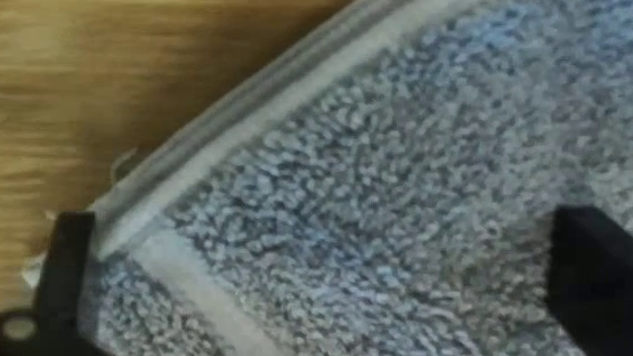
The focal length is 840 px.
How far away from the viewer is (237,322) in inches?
6.78

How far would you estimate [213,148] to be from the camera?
0.158 m

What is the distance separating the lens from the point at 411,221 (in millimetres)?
170

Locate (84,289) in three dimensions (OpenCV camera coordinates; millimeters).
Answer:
(-37, 18, 130)

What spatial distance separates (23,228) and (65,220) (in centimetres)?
3.1

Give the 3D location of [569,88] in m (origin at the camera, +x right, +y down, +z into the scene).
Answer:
(0.046, -0.017, 0.164)

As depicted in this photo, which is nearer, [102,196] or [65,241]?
[65,241]

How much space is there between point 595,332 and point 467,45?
0.180 ft

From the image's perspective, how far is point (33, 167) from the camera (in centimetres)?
16.6

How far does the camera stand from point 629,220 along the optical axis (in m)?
0.176

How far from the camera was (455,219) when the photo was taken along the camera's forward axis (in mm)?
171

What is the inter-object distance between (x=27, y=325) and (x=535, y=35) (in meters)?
0.103

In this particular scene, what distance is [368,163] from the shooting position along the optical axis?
6.45 inches

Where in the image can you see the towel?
[484, 135]

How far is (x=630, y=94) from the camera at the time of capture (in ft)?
0.545

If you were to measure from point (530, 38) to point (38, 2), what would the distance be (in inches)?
3.62
